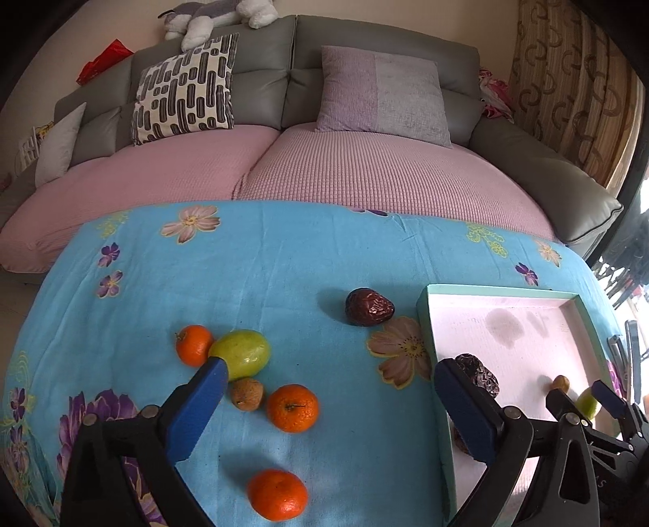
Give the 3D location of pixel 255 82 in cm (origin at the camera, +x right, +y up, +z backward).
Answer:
(-25.6, 71.2, -62.7)

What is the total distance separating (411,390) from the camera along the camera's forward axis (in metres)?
0.185

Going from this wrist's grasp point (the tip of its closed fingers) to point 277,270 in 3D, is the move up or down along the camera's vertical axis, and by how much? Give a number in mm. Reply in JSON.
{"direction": "up", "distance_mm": 50}

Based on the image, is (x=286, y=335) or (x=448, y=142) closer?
(x=286, y=335)

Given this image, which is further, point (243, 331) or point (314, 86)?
point (314, 86)

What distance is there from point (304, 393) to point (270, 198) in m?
0.331

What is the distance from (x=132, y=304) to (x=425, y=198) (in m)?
0.465

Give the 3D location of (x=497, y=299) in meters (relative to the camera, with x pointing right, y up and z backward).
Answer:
(0.191, -0.015, -0.235)

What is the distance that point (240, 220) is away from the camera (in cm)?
30.4

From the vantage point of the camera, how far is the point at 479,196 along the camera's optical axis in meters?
0.418

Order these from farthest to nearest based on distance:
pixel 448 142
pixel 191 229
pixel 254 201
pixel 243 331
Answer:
pixel 448 142, pixel 254 201, pixel 191 229, pixel 243 331

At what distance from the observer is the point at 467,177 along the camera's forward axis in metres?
0.464

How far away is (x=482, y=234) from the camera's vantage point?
335 millimetres

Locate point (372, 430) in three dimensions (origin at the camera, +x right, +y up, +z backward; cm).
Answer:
(3.3, -10.9, -16.3)

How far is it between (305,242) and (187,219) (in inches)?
6.96

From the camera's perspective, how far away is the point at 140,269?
0.782 feet

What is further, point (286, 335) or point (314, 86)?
point (314, 86)

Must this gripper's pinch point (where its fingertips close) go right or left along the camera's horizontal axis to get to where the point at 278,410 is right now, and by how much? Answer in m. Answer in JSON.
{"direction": "left", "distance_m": 0.034}

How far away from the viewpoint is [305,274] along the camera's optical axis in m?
0.256

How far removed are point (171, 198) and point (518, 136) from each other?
3.456 feet

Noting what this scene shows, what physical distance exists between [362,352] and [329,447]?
86 mm

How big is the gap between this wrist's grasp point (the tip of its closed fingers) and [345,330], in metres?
0.091

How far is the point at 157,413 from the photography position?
6.3 cm

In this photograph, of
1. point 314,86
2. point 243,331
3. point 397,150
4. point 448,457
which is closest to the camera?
point 448,457

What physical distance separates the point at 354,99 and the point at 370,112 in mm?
60

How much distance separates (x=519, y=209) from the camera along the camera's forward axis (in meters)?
0.423

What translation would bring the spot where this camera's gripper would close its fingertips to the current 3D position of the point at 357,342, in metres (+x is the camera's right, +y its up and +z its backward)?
(0.025, -0.015, -0.083)
